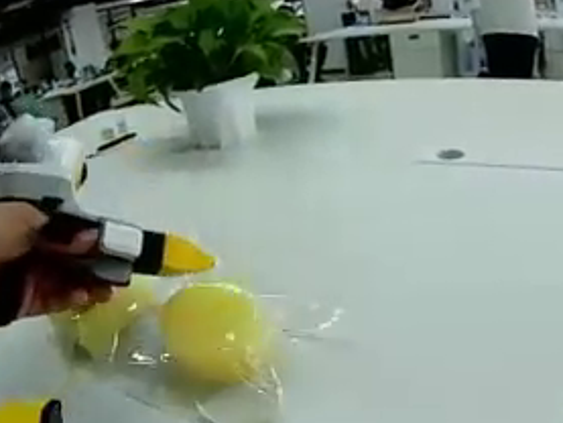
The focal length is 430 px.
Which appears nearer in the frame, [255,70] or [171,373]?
[171,373]

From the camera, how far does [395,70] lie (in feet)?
10.147

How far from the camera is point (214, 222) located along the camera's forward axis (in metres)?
0.545

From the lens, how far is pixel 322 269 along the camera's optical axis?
0.404 m

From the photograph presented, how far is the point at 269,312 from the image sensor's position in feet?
1.198

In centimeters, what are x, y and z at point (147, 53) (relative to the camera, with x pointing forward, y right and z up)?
(73.8, -25.5, 29.4)

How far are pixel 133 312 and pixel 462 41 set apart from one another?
352.6 cm

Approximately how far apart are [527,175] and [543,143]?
13.4 cm

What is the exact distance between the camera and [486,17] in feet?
7.115

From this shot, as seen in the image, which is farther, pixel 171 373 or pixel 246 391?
pixel 171 373

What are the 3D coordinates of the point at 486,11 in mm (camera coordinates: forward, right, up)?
(2151, 1205, 1213)

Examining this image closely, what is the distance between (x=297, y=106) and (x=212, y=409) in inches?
33.86

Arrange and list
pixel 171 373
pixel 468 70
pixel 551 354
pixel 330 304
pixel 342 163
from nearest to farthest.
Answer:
1. pixel 551 354
2. pixel 171 373
3. pixel 330 304
4. pixel 342 163
5. pixel 468 70

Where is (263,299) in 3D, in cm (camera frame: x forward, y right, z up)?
(38.0, -1.7, -7.9)

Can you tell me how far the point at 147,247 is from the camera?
0.312 meters

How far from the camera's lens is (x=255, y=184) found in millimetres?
631

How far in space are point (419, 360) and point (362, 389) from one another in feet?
0.152

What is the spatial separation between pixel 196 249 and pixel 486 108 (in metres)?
0.675

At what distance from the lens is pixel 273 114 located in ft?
3.271

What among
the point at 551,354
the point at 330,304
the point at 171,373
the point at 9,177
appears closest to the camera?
the point at 551,354

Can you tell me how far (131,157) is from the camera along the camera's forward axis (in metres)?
0.936

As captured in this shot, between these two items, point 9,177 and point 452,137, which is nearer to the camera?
point 9,177

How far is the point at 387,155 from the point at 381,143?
6.0 cm
